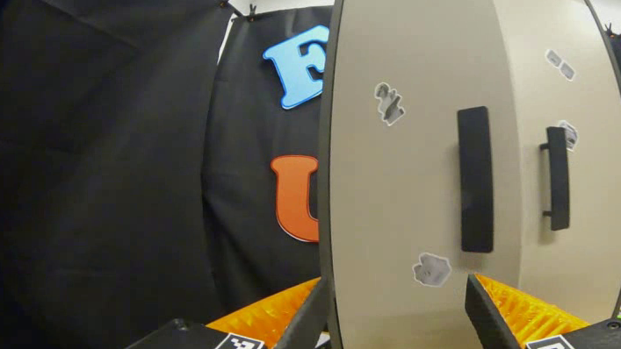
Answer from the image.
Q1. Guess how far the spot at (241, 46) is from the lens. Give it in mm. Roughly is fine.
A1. 1031 mm

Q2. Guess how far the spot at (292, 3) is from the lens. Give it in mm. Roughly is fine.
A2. 1446 mm

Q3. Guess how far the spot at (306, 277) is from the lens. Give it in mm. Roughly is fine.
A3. 828 mm

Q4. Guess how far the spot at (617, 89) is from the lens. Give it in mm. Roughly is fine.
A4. 206 mm

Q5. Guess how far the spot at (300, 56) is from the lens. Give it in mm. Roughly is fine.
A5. 976 mm

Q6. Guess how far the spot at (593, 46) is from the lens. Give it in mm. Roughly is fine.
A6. 216 mm

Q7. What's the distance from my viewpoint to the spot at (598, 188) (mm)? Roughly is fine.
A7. 212 mm

